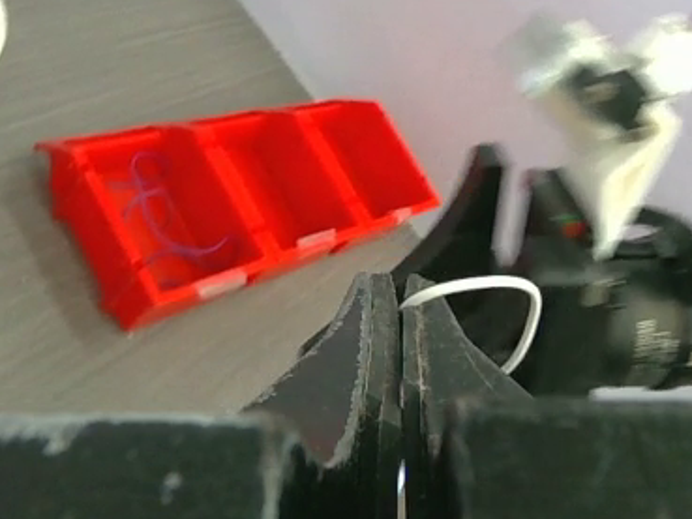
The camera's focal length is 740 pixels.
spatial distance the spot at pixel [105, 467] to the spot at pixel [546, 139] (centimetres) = 79.9
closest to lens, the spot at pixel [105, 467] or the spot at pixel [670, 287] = spot at pixel [105, 467]
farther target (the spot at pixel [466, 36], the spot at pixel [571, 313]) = spot at pixel [466, 36]
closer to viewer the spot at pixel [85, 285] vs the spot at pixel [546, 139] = spot at pixel [85, 285]
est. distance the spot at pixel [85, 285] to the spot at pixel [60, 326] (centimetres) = 4.1
